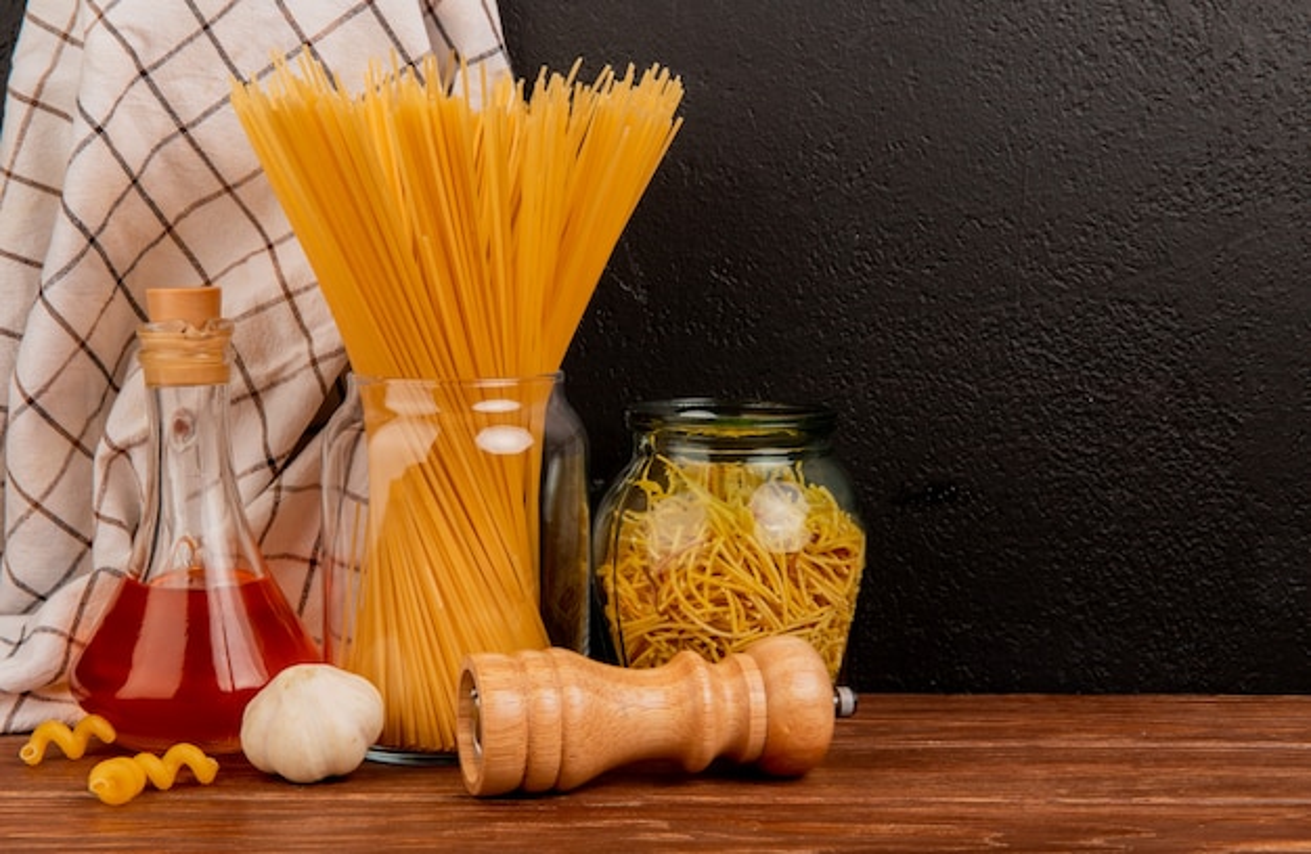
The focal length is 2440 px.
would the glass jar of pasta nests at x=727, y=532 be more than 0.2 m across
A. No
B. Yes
A
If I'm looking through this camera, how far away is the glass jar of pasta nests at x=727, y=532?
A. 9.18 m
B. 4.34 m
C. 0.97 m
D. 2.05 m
C
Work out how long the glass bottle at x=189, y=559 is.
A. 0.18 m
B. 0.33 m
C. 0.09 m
A
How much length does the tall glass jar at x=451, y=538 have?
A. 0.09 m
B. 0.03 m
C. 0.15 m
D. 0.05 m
C
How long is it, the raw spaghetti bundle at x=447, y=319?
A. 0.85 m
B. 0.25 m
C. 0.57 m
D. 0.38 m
B
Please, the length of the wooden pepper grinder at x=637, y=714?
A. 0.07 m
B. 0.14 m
B
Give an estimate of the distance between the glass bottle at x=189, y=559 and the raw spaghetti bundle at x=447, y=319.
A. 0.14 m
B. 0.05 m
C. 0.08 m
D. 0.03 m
A
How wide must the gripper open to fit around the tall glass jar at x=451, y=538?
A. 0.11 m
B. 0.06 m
A
